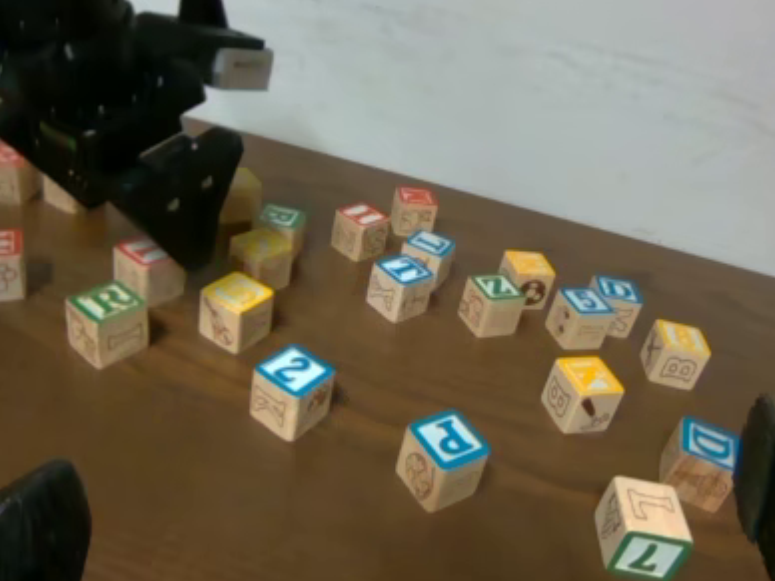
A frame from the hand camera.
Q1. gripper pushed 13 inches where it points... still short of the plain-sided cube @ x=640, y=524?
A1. no

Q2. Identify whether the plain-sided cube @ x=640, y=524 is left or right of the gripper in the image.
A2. right

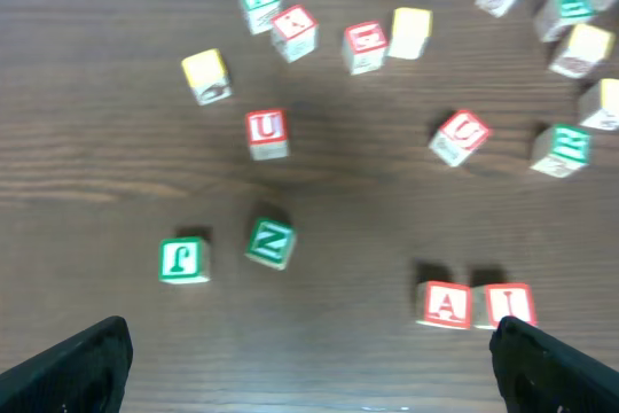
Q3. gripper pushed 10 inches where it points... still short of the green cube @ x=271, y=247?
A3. no

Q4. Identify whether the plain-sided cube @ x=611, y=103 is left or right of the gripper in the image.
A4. right

